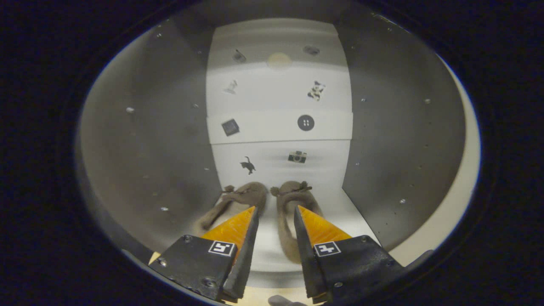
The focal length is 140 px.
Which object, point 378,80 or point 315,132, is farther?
point 315,132

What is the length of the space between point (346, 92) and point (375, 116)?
0.115 metres

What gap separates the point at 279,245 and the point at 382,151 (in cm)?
27.3

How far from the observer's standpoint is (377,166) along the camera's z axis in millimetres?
216

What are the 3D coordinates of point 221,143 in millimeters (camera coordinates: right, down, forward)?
(-134, -44, 321)

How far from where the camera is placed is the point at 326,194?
1.157 ft

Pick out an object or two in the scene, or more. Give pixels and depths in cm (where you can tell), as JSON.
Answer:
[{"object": "white back panel", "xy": [278, 102], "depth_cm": 28.9}, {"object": "shoe cabinet", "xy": [399, 170]}]

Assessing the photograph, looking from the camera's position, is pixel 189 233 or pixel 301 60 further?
pixel 301 60

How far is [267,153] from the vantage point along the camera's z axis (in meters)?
0.333

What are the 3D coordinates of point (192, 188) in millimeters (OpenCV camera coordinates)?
(-164, 68, 232)

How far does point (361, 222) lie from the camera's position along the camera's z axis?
0.763ft

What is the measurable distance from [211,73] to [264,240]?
44.3cm

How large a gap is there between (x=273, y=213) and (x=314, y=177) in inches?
5.98

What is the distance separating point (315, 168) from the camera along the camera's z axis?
1.142 feet

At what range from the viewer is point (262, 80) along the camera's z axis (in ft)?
0.882

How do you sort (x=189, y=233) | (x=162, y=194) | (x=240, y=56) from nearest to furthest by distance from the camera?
(x=162, y=194) → (x=189, y=233) → (x=240, y=56)

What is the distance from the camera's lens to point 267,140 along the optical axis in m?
0.320

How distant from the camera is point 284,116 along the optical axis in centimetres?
30.0
